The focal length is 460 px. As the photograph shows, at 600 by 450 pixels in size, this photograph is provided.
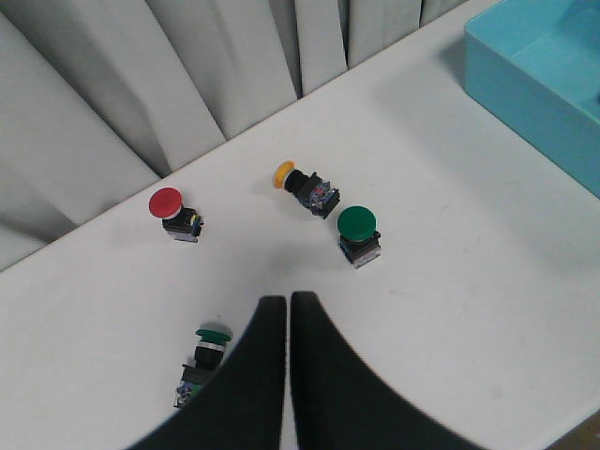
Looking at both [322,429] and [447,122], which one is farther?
[447,122]

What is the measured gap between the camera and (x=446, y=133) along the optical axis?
0.575 m

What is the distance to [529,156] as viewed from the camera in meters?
0.537

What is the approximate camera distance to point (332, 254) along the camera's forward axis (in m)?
0.525

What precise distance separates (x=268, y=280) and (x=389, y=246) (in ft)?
0.468

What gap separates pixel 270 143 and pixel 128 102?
0.620 ft

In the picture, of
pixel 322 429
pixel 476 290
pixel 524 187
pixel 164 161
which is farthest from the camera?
pixel 164 161

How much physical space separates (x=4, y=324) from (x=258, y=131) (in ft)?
1.310

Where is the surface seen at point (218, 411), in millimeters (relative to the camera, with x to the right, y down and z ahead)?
(-12, 30, 67)

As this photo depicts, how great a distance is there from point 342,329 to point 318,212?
0.137 meters

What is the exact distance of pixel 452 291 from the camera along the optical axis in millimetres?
478

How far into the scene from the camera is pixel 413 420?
0.065 m

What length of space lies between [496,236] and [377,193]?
0.456ft

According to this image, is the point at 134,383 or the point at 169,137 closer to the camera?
the point at 134,383

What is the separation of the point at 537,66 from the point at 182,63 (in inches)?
17.44

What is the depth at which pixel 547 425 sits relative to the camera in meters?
0.405

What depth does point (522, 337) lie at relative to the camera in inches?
17.47

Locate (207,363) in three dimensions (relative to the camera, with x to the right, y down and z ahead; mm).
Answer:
(-93, 159, 462)

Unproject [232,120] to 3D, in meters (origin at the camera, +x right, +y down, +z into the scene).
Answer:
(-0.092, -0.114, 0.626)

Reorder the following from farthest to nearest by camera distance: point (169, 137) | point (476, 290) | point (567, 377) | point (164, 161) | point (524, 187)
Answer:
point (164, 161), point (169, 137), point (524, 187), point (476, 290), point (567, 377)

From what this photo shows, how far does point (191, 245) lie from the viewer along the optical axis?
1.866 ft

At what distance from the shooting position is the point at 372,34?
62.8cm

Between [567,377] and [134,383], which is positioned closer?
[567,377]
